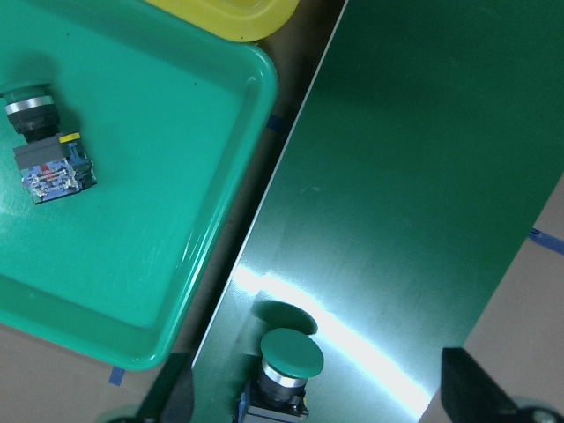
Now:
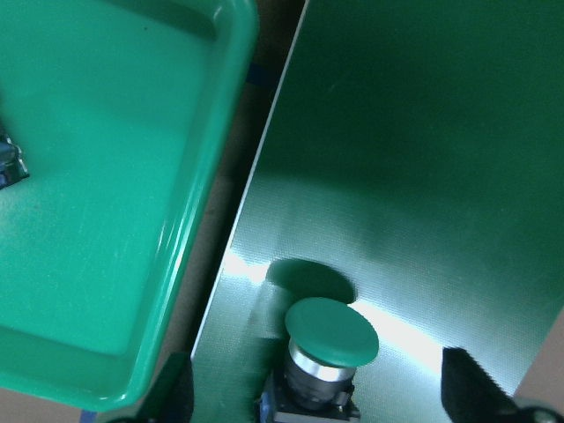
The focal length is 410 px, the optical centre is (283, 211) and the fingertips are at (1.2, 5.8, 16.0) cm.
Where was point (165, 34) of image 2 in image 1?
[208, 89]
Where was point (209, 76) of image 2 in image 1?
[238, 123]
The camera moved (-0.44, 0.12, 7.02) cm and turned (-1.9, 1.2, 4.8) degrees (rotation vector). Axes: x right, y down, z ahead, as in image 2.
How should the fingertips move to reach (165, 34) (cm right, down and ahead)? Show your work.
Match in image 1: (208, 89)
Lens distortion: small
Corrected for the turn = (208, 89) rotated by (1.9, -1.2, -4.8) degrees = (188, 81)
Parallax in y = 81 - 34 = 47 px
Pixels from centre = 81 - 211 = -130 px
Depth = (focal length · move down - pixels from centre · move ahead) / parallax = (410 · 0.12 - (-130) · 7.02) / 47 = (49.2 - (-912.6)) / 47 = 961.8 / 47 = 20.5 cm
Right of the camera = (x - centre x) · depth / focal length = (165 - 283) · 20.5 / 410 = -5.9 cm
Down from the camera = (y - centre y) · depth / focal length = (34 - 211) · 20.5 / 410 = -8.8 cm
From the fingertips = (right, down, depth) - fingertips = (-5.9, -8.8, 20.5) - (1.2, 5.8, 16.0) = (-7.1, -14.6, 4.5) cm
If I closed now, would that point be between the fingertips? no
